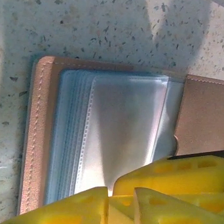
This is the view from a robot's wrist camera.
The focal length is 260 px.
(1) is it lined up with the card holder @ (209, 114) within 4 centimeters or not
True or false?
Solution: False
(2) If the hand keeps moving straight where it points, how far until the fingertips are level with the card holder @ (209, 114) in centimetres?
Solution: 9.7 centimeters
